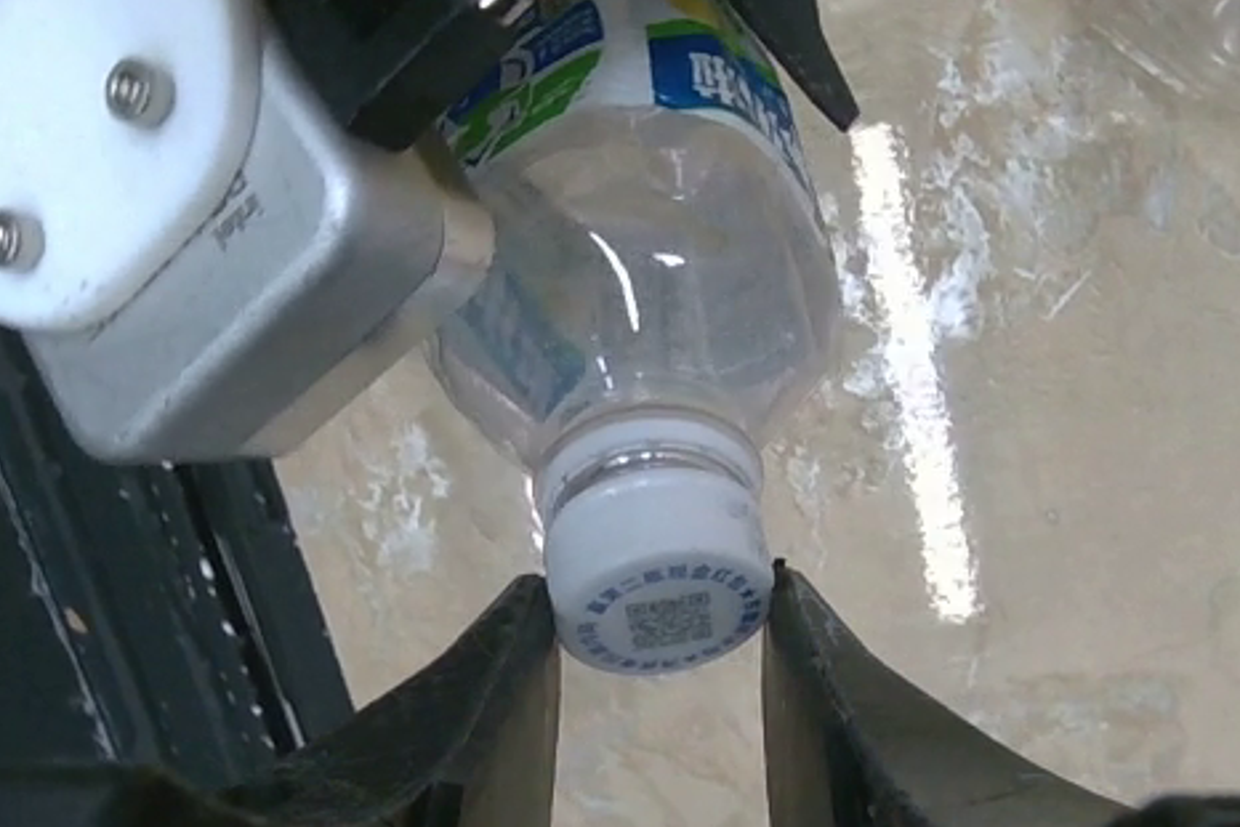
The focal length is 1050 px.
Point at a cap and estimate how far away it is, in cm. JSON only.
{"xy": [658, 565], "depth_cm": 12.6}
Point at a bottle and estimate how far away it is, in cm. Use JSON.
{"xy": [653, 317], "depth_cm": 14.6}
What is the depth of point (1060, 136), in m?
0.326
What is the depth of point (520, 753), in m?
0.082
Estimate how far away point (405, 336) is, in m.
0.108
